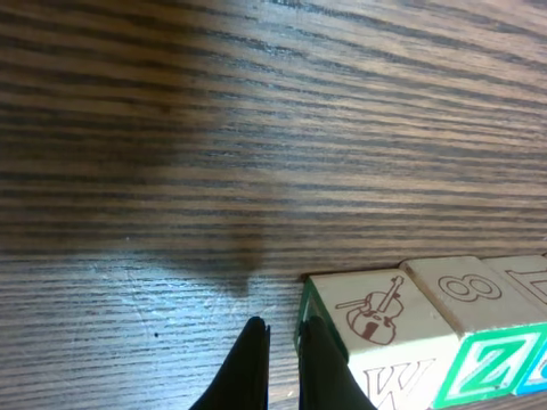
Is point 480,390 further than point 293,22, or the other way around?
point 480,390

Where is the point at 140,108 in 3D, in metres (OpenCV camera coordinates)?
(-0.027, -0.019, 0.075)

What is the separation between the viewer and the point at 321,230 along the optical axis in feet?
0.33

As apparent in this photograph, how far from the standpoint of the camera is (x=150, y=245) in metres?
0.09

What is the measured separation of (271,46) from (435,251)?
3.19 inches

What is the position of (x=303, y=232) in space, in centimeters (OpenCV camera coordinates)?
(0.8, 0.7, 9.9)

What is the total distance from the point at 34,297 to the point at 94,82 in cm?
5.4

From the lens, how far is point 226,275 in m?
0.10

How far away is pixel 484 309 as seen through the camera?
96 mm

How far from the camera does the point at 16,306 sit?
89 millimetres

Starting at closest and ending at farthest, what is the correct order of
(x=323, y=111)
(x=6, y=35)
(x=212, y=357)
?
(x=6, y=35) → (x=323, y=111) → (x=212, y=357)

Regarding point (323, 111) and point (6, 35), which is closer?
point (6, 35)

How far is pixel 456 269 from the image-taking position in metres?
0.11

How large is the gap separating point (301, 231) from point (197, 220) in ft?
0.09

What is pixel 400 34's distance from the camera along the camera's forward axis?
0.08m

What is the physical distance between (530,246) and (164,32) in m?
0.13

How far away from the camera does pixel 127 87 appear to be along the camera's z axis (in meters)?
0.07
